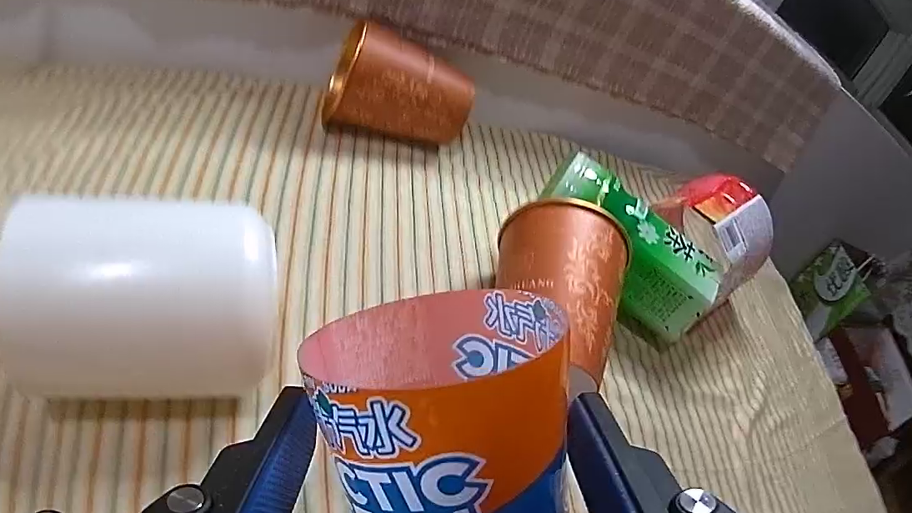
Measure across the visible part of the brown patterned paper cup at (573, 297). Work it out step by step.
True span ≈ 5.8 cm
Opposite edges: (496, 280), (616, 307)
Apparent span = √((616 − 496)² + (307 − 280)²) = 123 px
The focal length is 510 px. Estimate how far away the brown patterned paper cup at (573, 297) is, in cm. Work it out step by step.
Distance from the camera = focal length × true span / apparent span = 510 × 5.8 / 123 = 24.0 cm
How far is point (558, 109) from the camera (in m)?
0.397
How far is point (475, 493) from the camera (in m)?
0.092
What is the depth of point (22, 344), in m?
0.116
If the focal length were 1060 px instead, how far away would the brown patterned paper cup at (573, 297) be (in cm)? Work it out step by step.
Distance from the camera = focal length × true span / apparent span = 1060 × 5.8 / 123 = 50.0 cm
